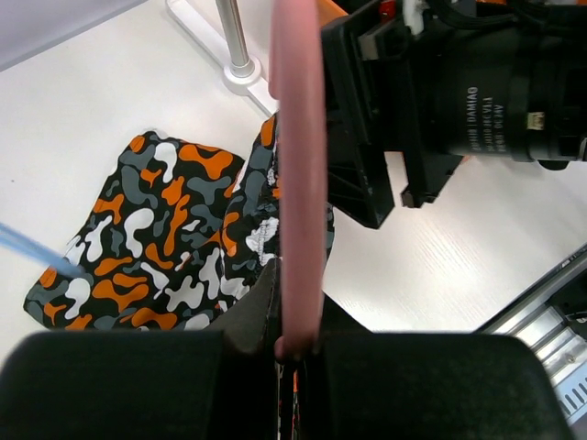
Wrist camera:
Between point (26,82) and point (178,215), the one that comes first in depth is point (178,215).
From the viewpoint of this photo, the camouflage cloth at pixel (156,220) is 47 cm away.
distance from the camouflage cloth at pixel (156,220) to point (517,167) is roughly 51 cm
